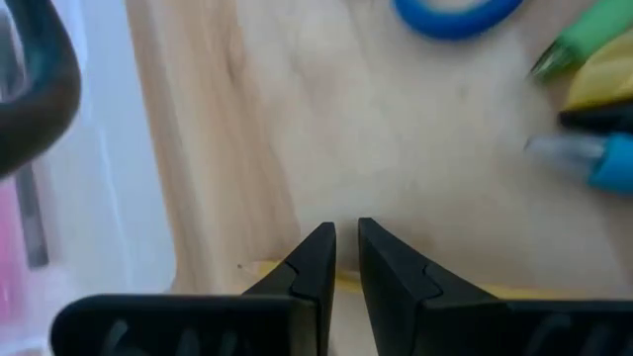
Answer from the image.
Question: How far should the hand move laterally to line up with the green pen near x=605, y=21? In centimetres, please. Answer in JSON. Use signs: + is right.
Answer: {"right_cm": 5.7}

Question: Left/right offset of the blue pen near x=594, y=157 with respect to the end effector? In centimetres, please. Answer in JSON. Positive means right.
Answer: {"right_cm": 5.6}

